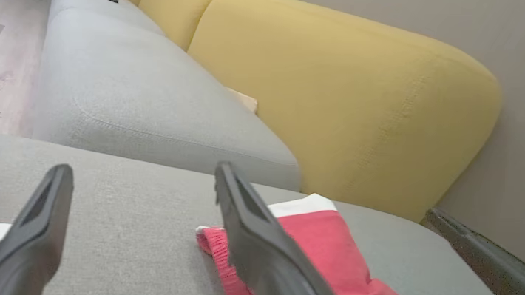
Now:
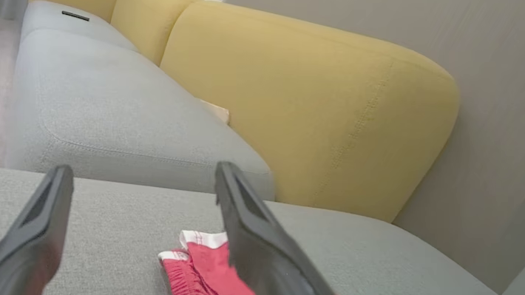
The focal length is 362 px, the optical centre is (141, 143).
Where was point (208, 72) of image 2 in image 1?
[237, 60]
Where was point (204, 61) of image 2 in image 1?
[234, 49]
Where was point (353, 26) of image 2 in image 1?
[393, 20]
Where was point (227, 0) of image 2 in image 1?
out of view
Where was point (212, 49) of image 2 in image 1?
[243, 37]
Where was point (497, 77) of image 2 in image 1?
out of view
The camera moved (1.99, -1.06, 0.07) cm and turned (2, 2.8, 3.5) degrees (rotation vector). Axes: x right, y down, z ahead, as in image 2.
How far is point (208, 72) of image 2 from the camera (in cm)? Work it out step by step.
In image 1: (237, 60)
Lens distortion: small
With the camera's turn undone = (237, 60) rotated by (-2, -2.8, -3.5) degrees = (213, 69)
Disparity in x = 213 - 208 = 5 px, too small to triangulate
Depth ≈ 129.5 cm
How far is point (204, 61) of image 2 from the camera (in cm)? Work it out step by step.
In image 1: (234, 49)
Lens distortion: small
With the camera's turn undone = (234, 49) rotated by (-2, -2.8, -3.5) degrees = (209, 58)
Disparity in x = 209 - 204 = 5 px, too small to triangulate
Depth ≈ 134.6 cm
